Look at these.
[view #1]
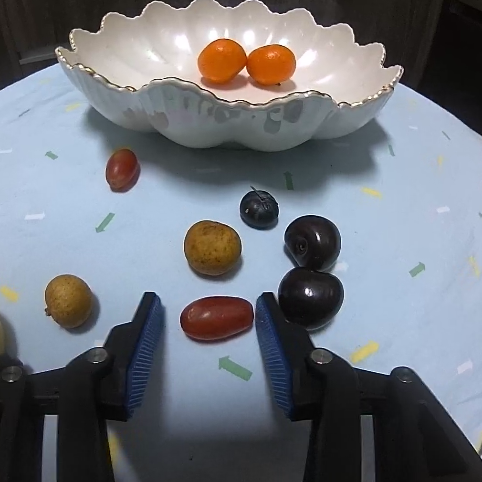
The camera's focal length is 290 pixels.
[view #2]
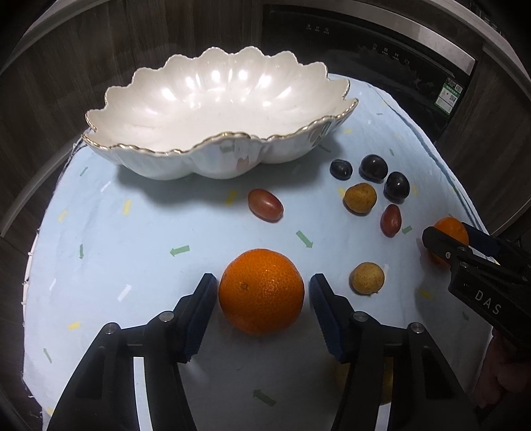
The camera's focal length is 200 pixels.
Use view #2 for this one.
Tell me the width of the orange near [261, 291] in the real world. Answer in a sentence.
It measures about 0.045 m.

